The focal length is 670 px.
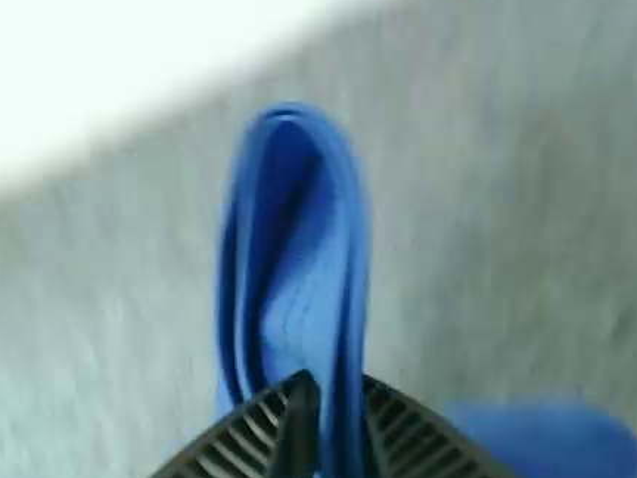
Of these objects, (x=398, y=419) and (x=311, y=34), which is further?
(x=311, y=34)

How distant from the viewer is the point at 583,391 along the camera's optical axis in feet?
0.896

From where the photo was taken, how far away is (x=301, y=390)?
124 millimetres

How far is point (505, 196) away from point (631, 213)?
0.055 meters

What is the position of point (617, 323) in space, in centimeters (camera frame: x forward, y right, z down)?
(27.4, 12.5, 3.5)

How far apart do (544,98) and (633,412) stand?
5.71 inches

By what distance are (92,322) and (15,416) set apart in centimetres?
7.7

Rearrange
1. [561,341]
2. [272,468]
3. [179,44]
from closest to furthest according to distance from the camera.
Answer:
[272,468]
[561,341]
[179,44]

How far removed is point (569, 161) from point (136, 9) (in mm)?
252

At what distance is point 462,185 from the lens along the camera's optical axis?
1.043ft

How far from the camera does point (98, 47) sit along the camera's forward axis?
0.409 meters

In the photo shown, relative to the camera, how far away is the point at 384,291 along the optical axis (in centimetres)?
32.2

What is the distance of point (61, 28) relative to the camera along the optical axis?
40.4cm

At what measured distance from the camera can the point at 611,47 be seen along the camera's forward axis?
0.301m

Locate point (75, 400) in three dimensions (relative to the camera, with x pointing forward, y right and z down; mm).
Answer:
(397, -140, 94)

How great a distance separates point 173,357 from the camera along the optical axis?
1.220 ft

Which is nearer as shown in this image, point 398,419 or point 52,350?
point 398,419
